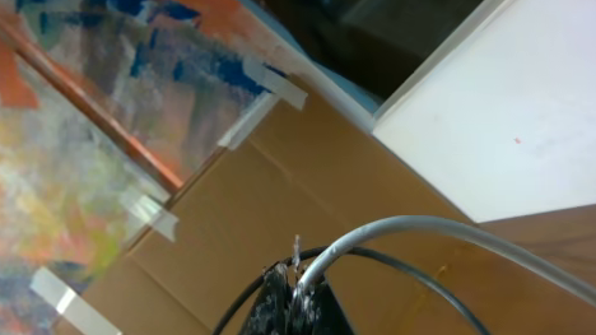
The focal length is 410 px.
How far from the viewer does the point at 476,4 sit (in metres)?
0.651

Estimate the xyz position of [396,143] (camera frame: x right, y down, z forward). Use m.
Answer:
(0.242, -0.060, 1.025)

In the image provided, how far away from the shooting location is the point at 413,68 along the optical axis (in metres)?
0.870

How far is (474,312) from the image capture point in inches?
30.52

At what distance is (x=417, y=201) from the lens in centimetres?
104.3

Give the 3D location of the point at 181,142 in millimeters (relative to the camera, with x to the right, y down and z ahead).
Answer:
(-283, -62, 995)

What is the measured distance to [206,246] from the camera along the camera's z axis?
3.099 feet

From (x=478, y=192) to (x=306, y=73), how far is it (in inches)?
20.18

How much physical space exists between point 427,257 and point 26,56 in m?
1.102

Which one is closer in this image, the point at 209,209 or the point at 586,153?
the point at 586,153

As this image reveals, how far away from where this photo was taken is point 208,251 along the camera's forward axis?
942mm

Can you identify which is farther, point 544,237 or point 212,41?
point 212,41

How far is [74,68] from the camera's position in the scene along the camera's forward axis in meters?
0.999

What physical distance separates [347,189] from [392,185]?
0.390 feet

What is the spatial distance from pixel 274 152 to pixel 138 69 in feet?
1.321

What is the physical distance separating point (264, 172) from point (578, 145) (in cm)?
63.1

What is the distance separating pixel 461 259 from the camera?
97.4cm

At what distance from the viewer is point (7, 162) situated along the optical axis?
3.032 feet

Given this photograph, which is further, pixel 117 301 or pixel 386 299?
pixel 386 299

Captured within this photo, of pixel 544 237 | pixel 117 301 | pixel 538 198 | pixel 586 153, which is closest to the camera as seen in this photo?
pixel 586 153

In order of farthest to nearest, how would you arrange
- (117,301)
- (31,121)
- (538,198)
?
(31,121), (117,301), (538,198)

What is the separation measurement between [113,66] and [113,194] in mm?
323

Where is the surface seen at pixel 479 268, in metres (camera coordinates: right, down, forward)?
(0.380, 0.211, 0.880)
